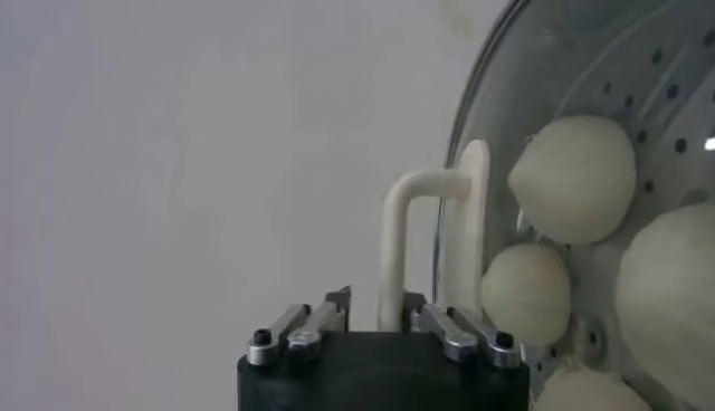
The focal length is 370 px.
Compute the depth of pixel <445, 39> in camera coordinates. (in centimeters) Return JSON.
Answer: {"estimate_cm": 55.4}
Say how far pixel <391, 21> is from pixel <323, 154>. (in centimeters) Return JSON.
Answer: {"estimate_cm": 22.9}
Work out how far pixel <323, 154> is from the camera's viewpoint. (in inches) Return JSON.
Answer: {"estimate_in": 21.0}
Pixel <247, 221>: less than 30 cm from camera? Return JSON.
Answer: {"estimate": false}
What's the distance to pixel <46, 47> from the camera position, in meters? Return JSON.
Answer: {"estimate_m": 0.517}
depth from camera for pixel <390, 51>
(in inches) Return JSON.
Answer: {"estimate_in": 21.7}
